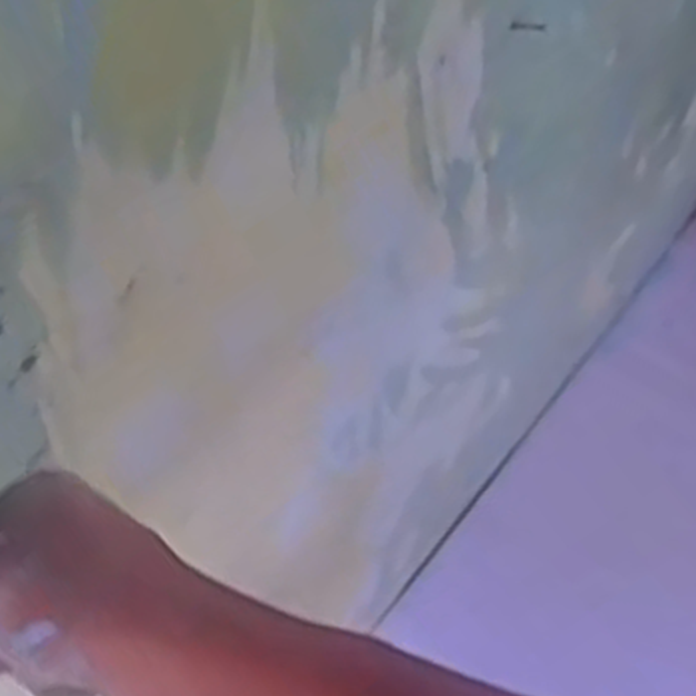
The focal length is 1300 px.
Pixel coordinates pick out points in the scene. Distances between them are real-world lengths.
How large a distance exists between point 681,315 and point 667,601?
416 millimetres

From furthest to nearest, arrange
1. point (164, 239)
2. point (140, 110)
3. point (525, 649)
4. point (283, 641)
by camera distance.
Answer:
point (525, 649) → point (164, 239) → point (140, 110) → point (283, 641)

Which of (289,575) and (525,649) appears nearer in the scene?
(289,575)

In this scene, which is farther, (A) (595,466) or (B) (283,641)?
(A) (595,466)

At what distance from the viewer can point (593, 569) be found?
1.661 m

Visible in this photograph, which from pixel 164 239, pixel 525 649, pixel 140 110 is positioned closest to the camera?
pixel 140 110

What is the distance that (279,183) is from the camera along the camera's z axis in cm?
81.9

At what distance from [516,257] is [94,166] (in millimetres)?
687

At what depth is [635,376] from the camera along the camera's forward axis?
181.2 cm

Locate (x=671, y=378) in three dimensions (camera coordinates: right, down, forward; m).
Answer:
(0.441, 0.045, 1.810)

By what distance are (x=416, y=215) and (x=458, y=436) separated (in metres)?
0.450

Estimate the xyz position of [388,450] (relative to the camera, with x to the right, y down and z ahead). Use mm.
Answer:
(40, 101, 1275)

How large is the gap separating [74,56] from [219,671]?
0.311 meters

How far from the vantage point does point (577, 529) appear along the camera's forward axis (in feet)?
5.487

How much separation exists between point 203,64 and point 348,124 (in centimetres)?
18.4

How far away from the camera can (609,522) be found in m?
1.686

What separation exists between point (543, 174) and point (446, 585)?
56.5 cm

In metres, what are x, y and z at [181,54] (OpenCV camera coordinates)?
(-0.083, -0.143, 0.671)

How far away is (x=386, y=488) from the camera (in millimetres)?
1313

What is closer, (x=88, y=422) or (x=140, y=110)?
(x=140, y=110)

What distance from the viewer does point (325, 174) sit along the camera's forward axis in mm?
867

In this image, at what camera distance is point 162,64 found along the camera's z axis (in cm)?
66.0

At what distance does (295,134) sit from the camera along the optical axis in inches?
32.03
